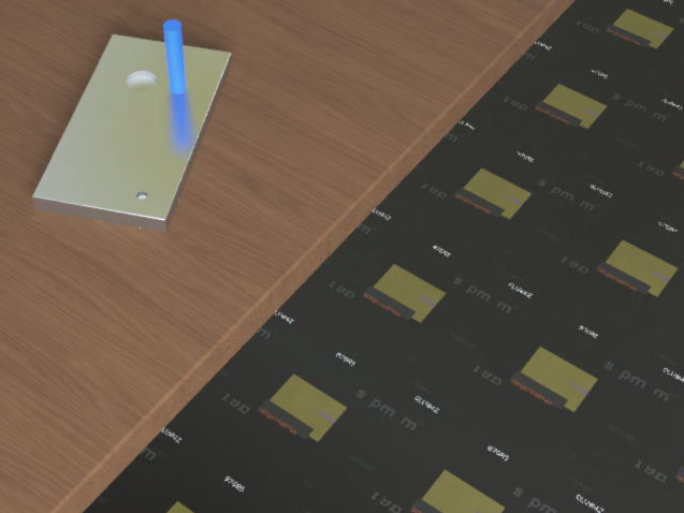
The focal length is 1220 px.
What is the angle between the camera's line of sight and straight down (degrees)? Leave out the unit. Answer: 40
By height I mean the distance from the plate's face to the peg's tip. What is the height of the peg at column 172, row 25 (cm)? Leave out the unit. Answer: 6
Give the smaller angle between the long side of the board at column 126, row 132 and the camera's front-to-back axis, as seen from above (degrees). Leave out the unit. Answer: 9
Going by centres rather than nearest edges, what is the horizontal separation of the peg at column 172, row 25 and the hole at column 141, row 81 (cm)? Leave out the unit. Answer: 3
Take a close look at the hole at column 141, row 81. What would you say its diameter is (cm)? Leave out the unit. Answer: 2
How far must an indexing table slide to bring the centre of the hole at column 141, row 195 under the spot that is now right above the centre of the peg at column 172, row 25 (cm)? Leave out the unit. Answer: 11
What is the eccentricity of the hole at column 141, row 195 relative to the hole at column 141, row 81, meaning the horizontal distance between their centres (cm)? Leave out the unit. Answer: 12
